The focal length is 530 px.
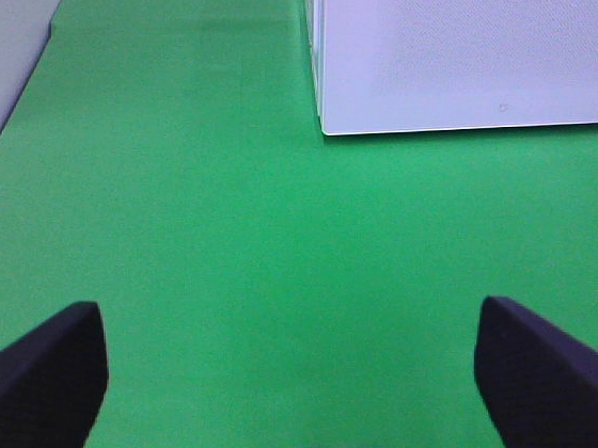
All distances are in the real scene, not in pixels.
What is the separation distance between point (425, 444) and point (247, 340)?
5.76 inches

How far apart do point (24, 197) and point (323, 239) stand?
296 millimetres

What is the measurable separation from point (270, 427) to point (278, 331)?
2.86 inches

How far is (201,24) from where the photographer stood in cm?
71.2

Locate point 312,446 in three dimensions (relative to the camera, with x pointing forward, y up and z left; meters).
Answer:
(0.365, -0.150, -0.009)

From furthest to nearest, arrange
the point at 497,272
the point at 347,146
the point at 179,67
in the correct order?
the point at 179,67
the point at 347,146
the point at 497,272

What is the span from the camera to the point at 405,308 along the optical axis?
43.0cm

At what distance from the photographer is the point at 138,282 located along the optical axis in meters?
0.452

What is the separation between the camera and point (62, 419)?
10.1 centimetres

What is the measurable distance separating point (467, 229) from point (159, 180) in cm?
29.9

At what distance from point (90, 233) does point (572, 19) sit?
474 millimetres

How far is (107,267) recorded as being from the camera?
0.462 metres

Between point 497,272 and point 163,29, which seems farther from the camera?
point 163,29

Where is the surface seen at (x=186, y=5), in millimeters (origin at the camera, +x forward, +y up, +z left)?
(742, 312, 161)

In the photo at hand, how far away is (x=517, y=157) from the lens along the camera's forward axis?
1.754 ft

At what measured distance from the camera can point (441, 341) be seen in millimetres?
411

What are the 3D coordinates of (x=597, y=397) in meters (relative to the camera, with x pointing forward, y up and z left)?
(0.081, -0.026, -0.045)

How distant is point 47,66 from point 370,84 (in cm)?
41.9

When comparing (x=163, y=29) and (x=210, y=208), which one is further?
(x=163, y=29)

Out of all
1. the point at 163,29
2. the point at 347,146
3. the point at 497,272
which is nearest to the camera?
the point at 497,272

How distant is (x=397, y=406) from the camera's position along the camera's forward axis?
38.1 cm

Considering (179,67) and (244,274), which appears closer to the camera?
(244,274)

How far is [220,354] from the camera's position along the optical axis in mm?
409
